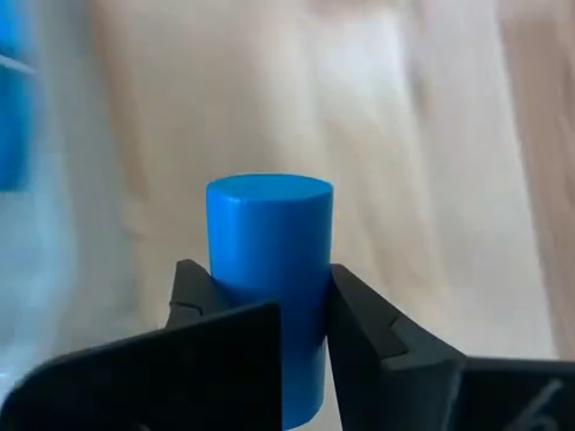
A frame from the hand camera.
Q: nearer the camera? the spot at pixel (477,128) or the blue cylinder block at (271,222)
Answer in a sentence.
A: It's the blue cylinder block at (271,222).
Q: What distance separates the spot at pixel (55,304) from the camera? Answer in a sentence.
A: The spot at pixel (55,304) sits about 19.5 centimeters away.
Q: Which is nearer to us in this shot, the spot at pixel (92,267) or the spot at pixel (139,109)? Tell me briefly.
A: Looks like the spot at pixel (92,267).
